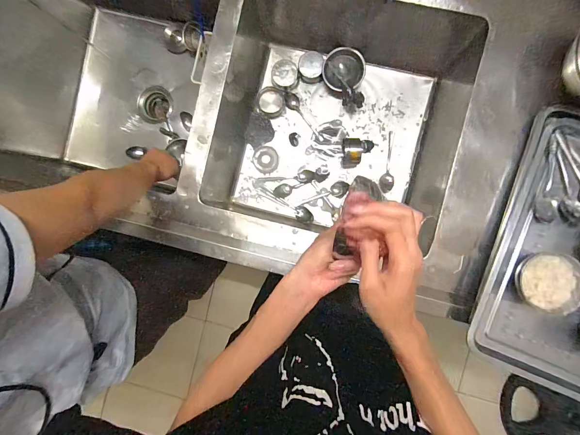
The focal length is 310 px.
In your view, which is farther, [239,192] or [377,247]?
[239,192]

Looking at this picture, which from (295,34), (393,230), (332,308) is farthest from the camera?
(295,34)

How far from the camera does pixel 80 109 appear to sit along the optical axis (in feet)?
3.361

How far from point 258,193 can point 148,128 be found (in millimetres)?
389

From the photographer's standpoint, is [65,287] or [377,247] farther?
[65,287]

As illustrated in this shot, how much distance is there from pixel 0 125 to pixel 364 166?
1006 millimetres

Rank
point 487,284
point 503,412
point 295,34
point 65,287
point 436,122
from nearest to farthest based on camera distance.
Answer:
point 65,287
point 487,284
point 436,122
point 295,34
point 503,412

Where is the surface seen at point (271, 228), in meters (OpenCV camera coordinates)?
(-0.041, 0.025, 0.682)

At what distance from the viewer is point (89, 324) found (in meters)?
0.505

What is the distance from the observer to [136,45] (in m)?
0.934

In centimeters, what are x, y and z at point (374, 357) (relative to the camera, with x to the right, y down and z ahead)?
(11.0, 18.3, 40.9)

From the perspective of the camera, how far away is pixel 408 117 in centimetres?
90.8

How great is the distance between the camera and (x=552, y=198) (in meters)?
0.601

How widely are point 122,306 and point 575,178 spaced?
891 millimetres

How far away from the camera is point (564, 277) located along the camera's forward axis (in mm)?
557

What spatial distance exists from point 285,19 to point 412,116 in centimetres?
46.8

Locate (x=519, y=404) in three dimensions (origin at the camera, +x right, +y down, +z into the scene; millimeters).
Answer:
(1059, 862, 1446)

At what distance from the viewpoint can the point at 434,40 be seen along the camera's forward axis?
823 millimetres

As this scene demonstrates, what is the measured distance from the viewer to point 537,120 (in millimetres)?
618

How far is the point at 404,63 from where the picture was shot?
890 millimetres

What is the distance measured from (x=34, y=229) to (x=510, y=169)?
0.816m

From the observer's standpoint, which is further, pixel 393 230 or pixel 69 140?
pixel 69 140

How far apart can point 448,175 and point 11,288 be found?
0.714 metres
